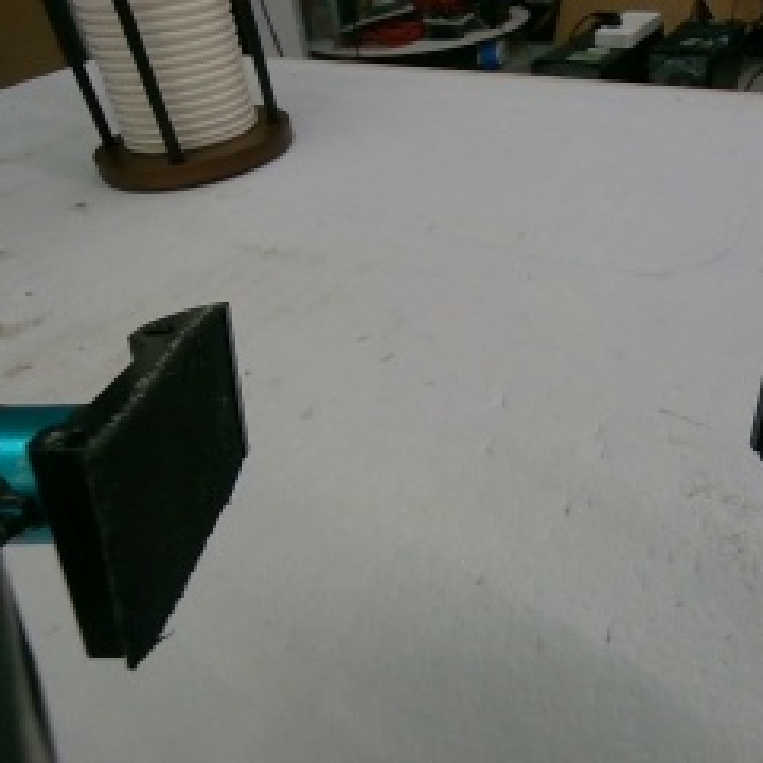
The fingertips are 2.0 inches off the table.
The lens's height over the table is 5.0 inches.
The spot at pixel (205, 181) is 0.0 inches above the table.
